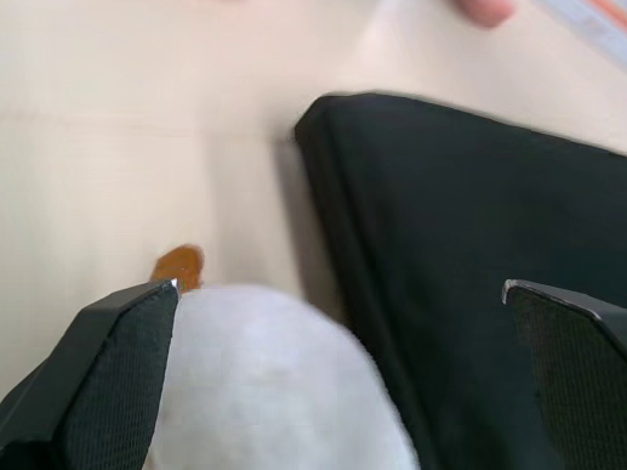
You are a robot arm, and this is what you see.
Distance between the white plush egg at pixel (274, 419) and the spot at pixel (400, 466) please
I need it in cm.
3.8 cm.
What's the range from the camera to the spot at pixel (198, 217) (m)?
0.180 m.
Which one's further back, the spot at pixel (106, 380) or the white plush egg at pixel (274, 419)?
The white plush egg at pixel (274, 419).
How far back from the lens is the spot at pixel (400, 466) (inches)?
4.9 in.
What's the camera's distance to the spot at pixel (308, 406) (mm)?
116 mm.
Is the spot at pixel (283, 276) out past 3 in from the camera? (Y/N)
Y.
